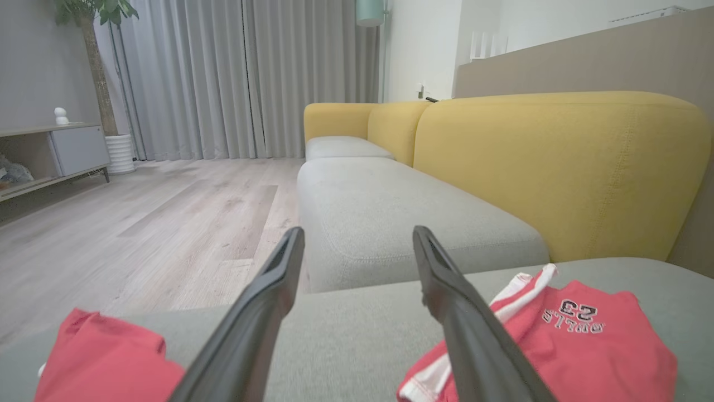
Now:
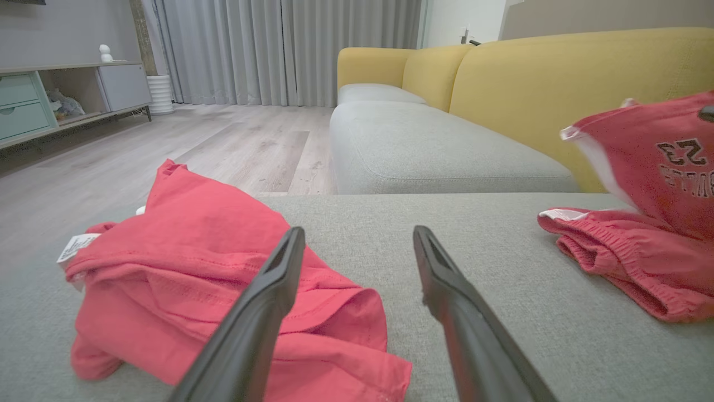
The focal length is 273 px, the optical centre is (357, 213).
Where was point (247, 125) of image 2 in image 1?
[213, 181]
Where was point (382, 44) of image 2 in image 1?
[346, 97]
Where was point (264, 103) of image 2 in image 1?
[232, 156]
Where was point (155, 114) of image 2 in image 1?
[114, 174]
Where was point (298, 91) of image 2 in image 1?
[266, 143]
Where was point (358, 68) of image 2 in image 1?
[324, 122]
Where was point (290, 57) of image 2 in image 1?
[257, 112]
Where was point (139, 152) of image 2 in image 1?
[91, 220]
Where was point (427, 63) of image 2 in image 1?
[388, 117]
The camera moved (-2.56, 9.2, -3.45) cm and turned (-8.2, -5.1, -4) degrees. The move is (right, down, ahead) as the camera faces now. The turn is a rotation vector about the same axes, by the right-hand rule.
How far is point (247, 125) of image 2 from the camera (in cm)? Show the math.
Same point in image 1: (213, 181)
Lens distortion: small
Without the rotation = (213, 181) rotated by (8.2, 5.1, 4) degrees = (243, 134)
Shift in y = 134 - 125 = 9 px, too small to triangulate
Depth ≈ 235.3 cm
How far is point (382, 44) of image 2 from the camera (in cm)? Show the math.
Same point in image 1: (346, 97)
Lens distortion: small
Without the rotation = (346, 97) rotated by (8.2, 5.1, 4) degrees = (381, 48)
Shift in y = 48 - 44 = 4 px, too small to triangulate
Depth ≈ 314.7 cm
